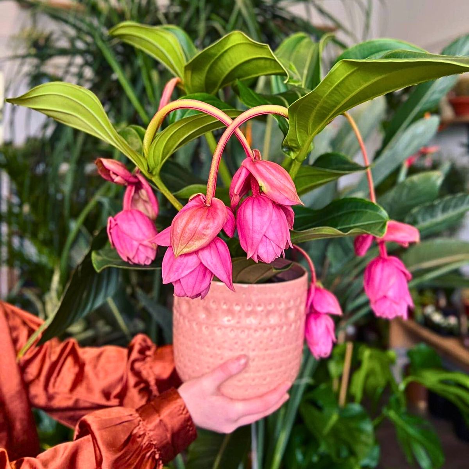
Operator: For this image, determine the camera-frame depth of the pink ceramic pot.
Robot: 1.040 meters
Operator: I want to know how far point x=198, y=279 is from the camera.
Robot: 0.834 meters
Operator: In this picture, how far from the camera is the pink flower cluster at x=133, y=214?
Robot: 0.967 meters
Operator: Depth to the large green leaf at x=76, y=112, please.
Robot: 0.906 meters
